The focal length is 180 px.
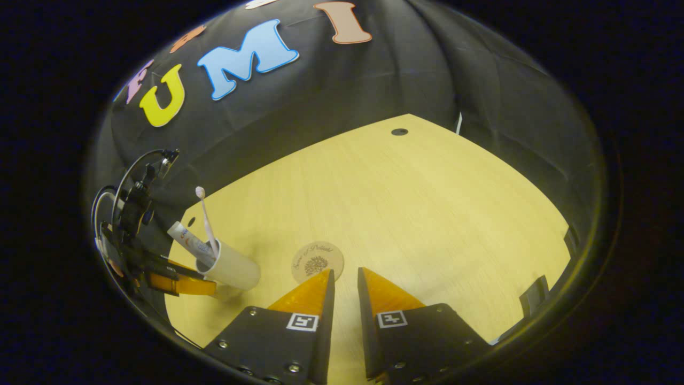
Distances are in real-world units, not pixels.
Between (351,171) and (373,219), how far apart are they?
174 mm

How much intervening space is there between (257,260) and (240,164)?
19.20 inches

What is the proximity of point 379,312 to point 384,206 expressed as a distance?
9.80 inches

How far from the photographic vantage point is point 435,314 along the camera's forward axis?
0.06m

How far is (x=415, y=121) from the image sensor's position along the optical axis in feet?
1.81

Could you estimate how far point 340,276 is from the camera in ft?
0.77

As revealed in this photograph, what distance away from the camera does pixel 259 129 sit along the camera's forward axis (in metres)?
0.52

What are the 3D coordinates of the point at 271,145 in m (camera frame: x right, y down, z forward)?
(-0.268, -0.219, 0.582)

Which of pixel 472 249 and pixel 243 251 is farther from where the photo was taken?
pixel 243 251

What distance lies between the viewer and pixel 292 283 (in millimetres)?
242

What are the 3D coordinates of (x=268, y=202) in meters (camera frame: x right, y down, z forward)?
(-0.201, 0.017, 0.433)

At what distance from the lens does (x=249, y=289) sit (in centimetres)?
24.2

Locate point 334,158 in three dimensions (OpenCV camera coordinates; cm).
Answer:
(-2.4, -12.9, 49.8)

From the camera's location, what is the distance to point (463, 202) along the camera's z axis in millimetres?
257

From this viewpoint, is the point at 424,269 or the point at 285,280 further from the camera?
the point at 285,280

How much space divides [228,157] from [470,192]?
78.4 centimetres

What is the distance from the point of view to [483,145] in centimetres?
46.1

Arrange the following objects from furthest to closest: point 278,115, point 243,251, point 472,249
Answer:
1. point 278,115
2. point 243,251
3. point 472,249

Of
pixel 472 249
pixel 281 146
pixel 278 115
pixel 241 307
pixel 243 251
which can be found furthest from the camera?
pixel 281 146

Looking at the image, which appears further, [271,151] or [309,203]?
[271,151]

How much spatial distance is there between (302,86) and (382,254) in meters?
0.59

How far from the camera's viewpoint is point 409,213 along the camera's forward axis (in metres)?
0.28

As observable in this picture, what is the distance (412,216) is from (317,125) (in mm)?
494
